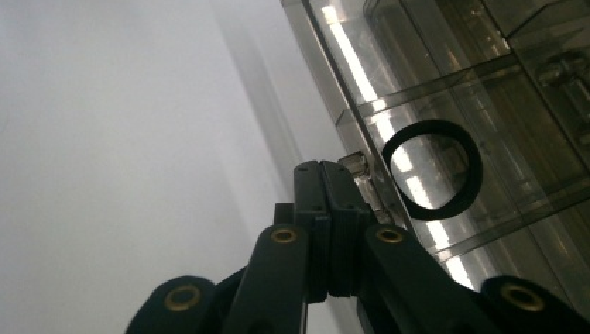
Is it the spot at (x=288, y=209) or the spot at (x=44, y=269) that's closer to the camera? The spot at (x=288, y=209).
Looking at this photo, what's the depth of the spot at (x=315, y=61)? Approximately 194 millimeters.
Does the spot at (x=155, y=112) fall at a range of less than 200 millimeters from the camera? Return a boolean. True
Judge whether the spot at (x=391, y=48) lies more than 90 millimeters away from the camera. Return a boolean. True
How far apart are the spot at (x=319, y=158) and the spot at (x=288, y=209) in real space, point to point? Approximately 95 millimeters.
camera to the spot at (x=178, y=123) distance pls Approximately 171 millimeters.
